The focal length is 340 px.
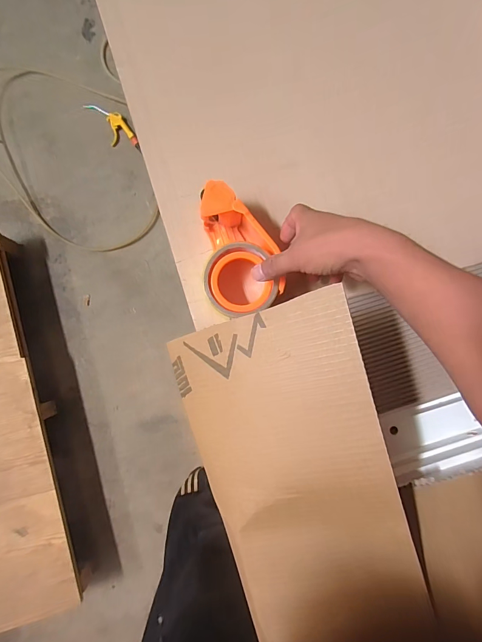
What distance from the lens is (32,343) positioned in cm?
113.9

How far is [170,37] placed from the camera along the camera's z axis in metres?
0.498

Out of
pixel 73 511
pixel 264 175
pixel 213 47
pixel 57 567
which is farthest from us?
pixel 73 511

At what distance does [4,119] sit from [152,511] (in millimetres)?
1450

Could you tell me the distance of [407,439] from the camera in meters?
0.383

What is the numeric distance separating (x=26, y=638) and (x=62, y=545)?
0.336 metres

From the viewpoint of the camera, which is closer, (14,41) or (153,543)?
(153,543)

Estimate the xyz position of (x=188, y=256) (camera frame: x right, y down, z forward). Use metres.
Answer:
(-0.068, -0.083, 0.435)

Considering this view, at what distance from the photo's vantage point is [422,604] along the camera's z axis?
1.029ft

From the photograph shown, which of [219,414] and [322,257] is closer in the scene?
[322,257]

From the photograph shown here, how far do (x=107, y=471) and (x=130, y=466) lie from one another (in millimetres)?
74

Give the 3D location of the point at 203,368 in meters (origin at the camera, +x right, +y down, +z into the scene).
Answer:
(-0.041, 0.051, 0.367)

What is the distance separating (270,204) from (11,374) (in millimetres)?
973

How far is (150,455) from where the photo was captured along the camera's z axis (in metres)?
1.165

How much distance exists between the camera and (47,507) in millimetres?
983

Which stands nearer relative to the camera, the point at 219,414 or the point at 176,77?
the point at 219,414

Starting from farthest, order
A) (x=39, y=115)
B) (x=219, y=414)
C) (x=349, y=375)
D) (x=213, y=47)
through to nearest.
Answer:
(x=39, y=115) > (x=213, y=47) > (x=219, y=414) > (x=349, y=375)

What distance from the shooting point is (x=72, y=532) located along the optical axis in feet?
3.526

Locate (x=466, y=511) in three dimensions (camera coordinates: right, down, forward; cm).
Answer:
(21.8, 18.4, 32.7)

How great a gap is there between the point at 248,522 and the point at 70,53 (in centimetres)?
160.6

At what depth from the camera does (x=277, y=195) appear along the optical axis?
1.477 ft

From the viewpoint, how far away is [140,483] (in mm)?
1134

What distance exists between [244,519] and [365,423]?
15.8 centimetres
